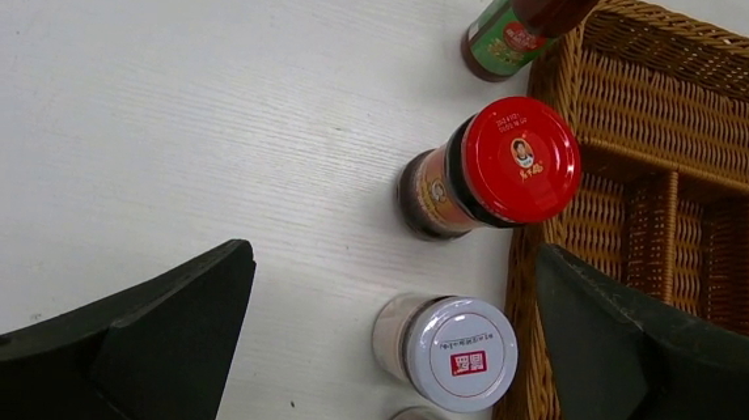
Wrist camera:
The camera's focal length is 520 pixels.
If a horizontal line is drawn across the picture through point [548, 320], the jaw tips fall above it.
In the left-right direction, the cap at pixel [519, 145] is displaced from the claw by 0.060 meters right.
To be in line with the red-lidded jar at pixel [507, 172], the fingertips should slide 0.053 meters right.
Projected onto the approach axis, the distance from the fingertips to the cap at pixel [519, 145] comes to 0.103 meters.
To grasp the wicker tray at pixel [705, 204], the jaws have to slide right.
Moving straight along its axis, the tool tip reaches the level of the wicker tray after 0.198 meters.
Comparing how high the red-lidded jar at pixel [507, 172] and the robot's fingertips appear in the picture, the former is higher.
